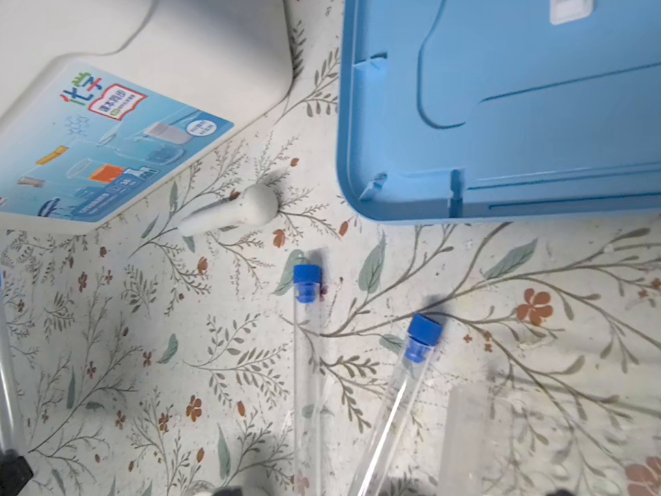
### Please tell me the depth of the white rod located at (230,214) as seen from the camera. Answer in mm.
About 308mm.

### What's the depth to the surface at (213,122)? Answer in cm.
About 31.6cm.

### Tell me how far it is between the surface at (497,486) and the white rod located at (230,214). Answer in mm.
About 214mm.

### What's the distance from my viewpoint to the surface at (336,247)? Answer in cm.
About 27.3cm.

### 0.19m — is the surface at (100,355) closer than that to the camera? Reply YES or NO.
NO.

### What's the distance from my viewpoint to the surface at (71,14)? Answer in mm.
About 219mm.

